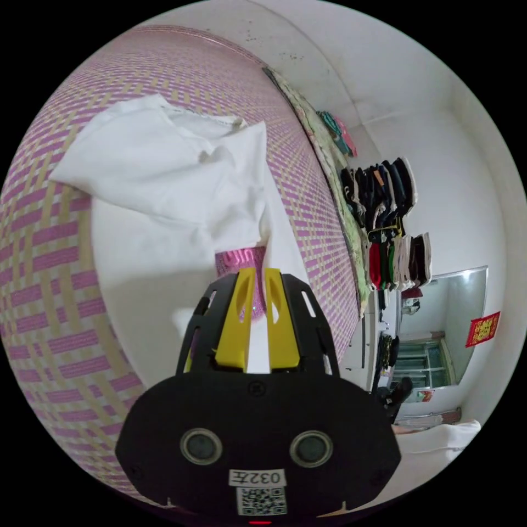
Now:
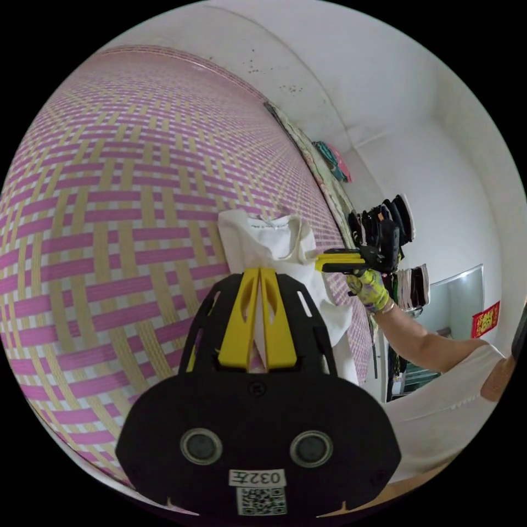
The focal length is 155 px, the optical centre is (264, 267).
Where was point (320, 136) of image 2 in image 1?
[325, 107]
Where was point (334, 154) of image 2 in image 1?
[338, 124]
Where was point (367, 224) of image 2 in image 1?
[361, 180]
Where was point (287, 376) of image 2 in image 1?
on the gripper
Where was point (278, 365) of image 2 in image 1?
on the gripper
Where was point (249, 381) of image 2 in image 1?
on the gripper
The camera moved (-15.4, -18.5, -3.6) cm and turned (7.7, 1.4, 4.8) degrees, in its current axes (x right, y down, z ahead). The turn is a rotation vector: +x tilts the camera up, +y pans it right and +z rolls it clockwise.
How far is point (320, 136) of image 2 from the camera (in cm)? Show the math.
Same point in image 1: (325, 107)
Lens distortion: too large to triangulate
Depth by eye ≈ 152.6 cm
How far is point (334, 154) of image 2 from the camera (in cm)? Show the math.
Same point in image 1: (338, 124)
Lens distortion: too large to triangulate
Depth by eye ≈ 156.8 cm
